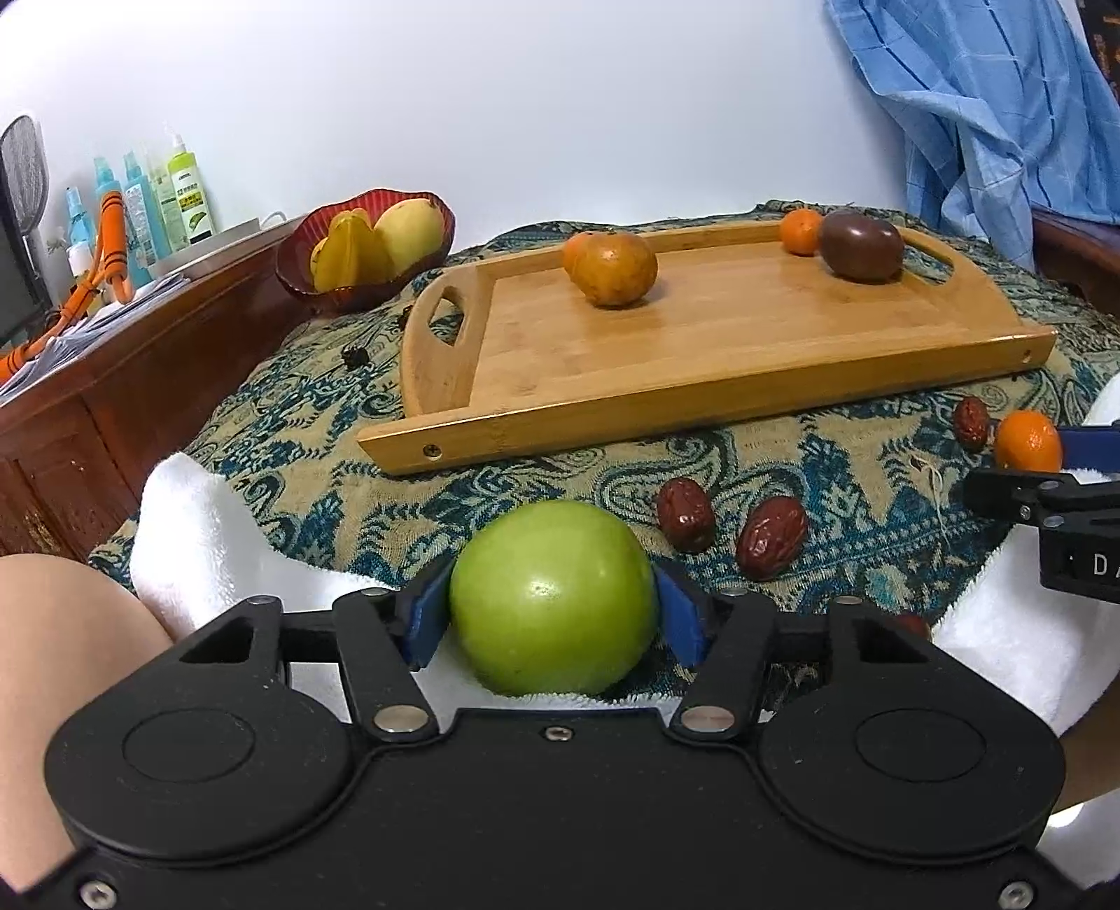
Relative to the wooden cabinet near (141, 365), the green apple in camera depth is closer.
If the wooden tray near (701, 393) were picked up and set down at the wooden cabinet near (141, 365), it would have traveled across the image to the left.
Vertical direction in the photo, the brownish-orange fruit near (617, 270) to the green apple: down.
